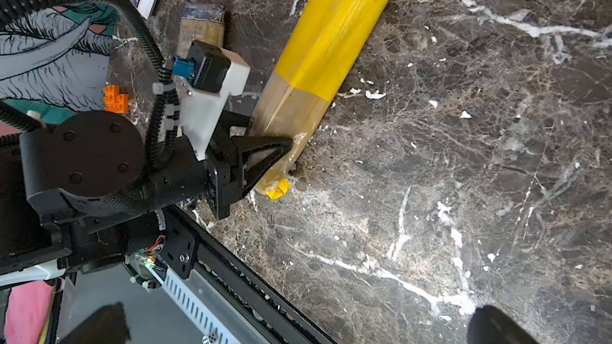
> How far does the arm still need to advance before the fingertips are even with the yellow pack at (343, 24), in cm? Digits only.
26.6
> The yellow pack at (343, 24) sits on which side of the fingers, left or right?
right
